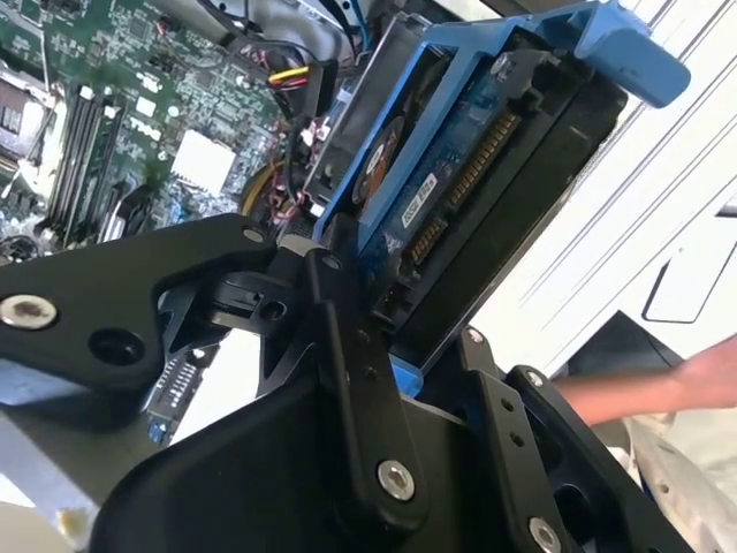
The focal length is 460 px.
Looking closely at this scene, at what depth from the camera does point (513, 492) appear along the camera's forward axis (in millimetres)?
73

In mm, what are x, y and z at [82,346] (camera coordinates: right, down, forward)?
(-40, 10, 63)

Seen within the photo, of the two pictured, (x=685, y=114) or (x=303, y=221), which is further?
(x=685, y=114)

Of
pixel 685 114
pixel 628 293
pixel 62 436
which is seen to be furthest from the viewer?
pixel 628 293

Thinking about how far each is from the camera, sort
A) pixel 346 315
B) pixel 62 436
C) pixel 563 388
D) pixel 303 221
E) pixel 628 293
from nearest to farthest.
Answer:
1. pixel 62 436
2. pixel 346 315
3. pixel 303 221
4. pixel 628 293
5. pixel 563 388

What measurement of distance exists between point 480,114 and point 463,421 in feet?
0.22

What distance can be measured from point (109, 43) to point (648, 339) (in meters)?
0.81

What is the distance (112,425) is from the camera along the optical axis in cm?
6.4

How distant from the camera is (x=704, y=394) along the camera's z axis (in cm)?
66.2

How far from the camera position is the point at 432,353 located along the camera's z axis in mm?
114

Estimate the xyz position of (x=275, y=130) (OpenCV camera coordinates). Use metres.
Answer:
(-0.077, -0.122, 0.383)

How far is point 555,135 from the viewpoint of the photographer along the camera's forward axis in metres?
0.09

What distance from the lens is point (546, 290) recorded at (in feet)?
1.58

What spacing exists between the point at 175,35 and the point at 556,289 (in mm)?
424

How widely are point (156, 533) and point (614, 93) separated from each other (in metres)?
0.10

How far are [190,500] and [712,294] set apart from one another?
738mm

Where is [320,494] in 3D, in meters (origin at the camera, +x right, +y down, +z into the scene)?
(-0.007, 0.031, 0.065)

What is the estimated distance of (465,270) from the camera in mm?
105

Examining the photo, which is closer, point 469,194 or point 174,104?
point 469,194

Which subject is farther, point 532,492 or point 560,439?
point 560,439

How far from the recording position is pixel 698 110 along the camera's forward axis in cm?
39.1

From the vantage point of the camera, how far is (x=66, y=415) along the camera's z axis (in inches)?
2.43

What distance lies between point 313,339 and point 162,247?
0.112 feet
